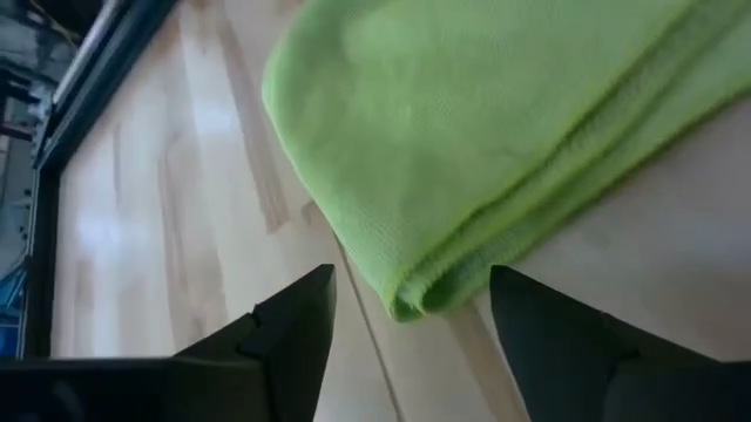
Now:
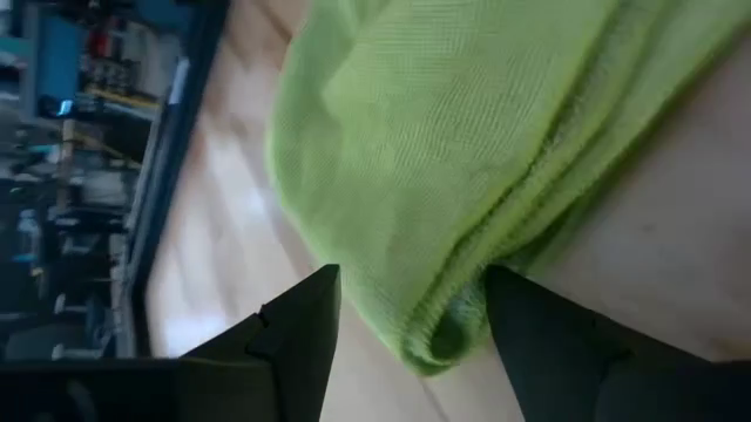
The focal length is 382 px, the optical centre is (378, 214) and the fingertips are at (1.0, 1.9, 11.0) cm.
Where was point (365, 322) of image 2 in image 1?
[354, 260]
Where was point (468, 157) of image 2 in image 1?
[489, 137]
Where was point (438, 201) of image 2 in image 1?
[454, 171]
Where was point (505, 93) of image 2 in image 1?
[536, 87]
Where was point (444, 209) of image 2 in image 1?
[460, 180]
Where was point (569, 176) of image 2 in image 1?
[579, 179]
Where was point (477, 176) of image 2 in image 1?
[495, 157]
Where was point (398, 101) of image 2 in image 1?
[429, 63]
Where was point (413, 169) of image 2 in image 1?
[430, 134]
